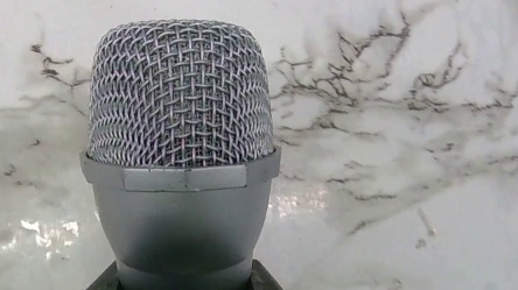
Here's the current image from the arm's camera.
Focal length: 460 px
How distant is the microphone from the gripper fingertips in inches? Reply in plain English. Straight-line range from the fingertips to the microphone: 2.2 in.
